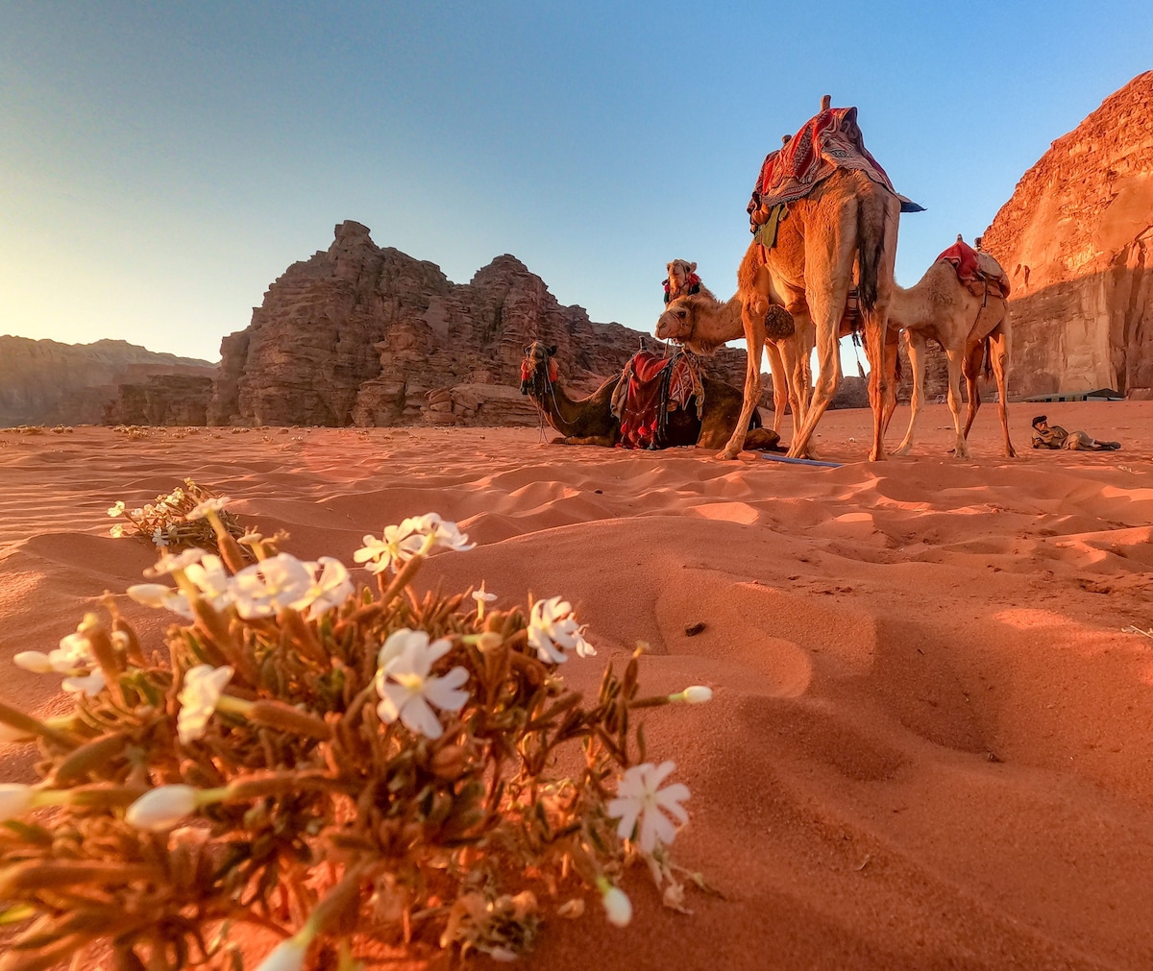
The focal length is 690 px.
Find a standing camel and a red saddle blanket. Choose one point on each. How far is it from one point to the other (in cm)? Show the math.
Standing camel: at (825, 272), depth ≈ 407.5 cm
Red saddle blanket: at (815, 158), depth ≈ 421.9 cm
Gap across the image ≈ 73.9 cm
Depth gap = 421.9 - 407.5 = 14.4 cm
Straight-line distance = sqrt(gap across the image^2 + depth gap^2) = sqrt(73.9^2 + 14.4^2) = 75.3 cm
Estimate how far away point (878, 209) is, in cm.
397.0
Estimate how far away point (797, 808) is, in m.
1.323
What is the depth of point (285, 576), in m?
1.042
